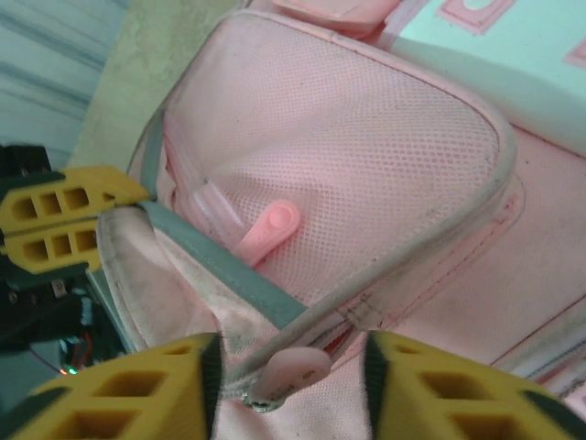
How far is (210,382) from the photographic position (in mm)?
89

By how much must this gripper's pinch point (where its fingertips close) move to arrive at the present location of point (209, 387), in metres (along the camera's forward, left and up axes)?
(-0.005, 0.022, -0.006)

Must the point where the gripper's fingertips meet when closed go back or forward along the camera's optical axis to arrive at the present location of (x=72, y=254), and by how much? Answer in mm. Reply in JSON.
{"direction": "forward", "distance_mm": 75}

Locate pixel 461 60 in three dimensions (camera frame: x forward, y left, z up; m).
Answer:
(0.159, -0.075, 0.071)

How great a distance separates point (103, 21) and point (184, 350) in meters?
0.694

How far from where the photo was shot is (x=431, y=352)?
0.078 metres

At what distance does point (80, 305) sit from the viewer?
17.75 inches

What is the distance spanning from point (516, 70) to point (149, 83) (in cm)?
47.0

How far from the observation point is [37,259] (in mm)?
166

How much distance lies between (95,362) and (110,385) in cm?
48.3

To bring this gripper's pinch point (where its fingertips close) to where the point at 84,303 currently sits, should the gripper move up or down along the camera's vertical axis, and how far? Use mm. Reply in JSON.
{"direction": "down", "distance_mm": 73}

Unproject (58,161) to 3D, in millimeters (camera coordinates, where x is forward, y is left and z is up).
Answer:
(651, 435, 105)

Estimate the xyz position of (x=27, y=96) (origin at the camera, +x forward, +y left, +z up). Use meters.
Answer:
(0.578, 0.437, 0.199)

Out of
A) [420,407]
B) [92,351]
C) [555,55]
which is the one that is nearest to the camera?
[420,407]

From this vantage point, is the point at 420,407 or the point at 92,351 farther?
the point at 92,351

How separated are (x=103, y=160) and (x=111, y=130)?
0.048 m

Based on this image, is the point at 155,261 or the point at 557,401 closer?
the point at 557,401

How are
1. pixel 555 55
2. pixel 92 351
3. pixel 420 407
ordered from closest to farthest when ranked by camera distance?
pixel 420 407, pixel 555 55, pixel 92 351

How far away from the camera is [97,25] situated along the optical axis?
0.591m

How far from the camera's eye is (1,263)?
0.528 ft

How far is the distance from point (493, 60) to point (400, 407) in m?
0.147

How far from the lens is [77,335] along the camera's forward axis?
455 millimetres

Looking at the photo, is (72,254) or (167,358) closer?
(167,358)

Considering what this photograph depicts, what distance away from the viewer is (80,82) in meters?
0.619

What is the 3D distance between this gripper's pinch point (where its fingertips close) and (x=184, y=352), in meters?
0.030

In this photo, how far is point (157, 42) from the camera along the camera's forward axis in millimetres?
493
